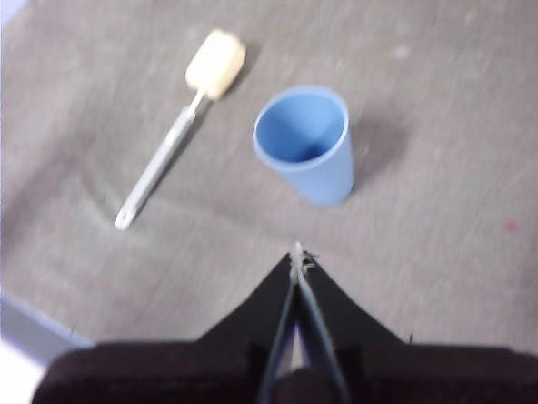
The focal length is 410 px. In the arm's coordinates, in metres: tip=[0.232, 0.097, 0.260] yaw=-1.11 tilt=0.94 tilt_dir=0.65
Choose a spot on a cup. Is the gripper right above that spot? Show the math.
Cup: at (302, 140)
Spot straight below the gripper: (369, 368)
Gap right in the picture ~ -0.046 m
Gap up in the picture ~ 0.202 m
Picture right, in the arm's axes = (cos(yaw), sin(yaw)) = (cos(-1.11), sin(-1.11)) = (0.445, -0.896)
Picture up, in the arm's axes = (-sin(yaw), cos(yaw)) = (0.896, 0.445)
Move = gap right * picture right + gap up * picture up = -0.046 * (0.445, -0.896) + 0.202 * (0.896, 0.445) = (0.161, 0.131) m
Goal = tip + move = (0.232, 0.097) + (0.161, 0.131) = (0.393, 0.228) m
Length of the move = sqrt(0.161**2 + 0.131**2) = 0.208 m
Lined up (within 0.02 m)? 0.208 >= 0.02, so no
